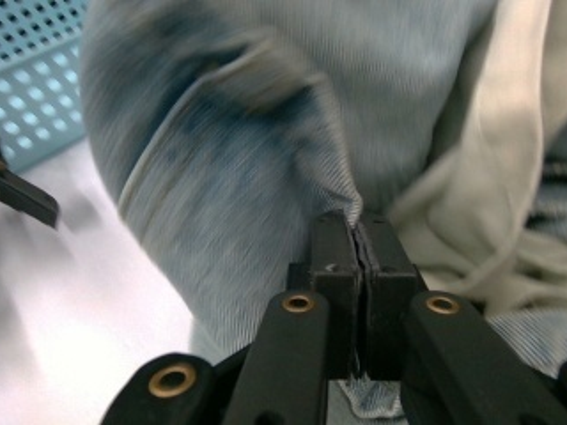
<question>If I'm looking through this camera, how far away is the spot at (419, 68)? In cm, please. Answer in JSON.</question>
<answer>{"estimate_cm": 12.9}</answer>
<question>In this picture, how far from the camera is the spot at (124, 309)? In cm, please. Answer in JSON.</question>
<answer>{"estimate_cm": 23.6}</answer>
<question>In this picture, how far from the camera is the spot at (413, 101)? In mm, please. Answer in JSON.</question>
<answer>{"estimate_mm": 133}</answer>
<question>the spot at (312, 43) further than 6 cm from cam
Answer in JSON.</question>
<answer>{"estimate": true}</answer>
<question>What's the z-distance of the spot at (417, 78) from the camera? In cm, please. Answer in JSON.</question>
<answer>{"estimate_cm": 12.9}</answer>
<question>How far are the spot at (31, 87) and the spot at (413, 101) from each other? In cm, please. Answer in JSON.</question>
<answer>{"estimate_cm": 30.8}</answer>
